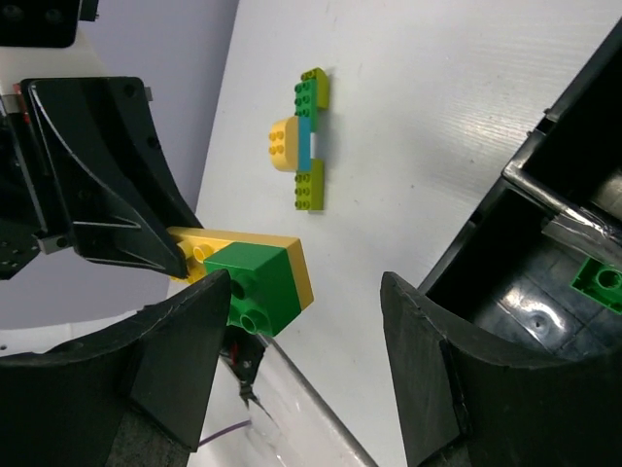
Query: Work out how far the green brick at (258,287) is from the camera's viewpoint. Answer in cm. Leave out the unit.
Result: 14.6
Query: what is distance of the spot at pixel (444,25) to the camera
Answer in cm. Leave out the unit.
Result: 35.5
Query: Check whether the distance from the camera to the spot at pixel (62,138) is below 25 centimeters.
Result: Yep
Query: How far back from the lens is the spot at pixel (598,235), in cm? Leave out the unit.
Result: 18.5
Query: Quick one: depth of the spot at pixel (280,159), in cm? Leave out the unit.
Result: 45.0
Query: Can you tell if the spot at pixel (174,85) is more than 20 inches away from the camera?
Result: Yep
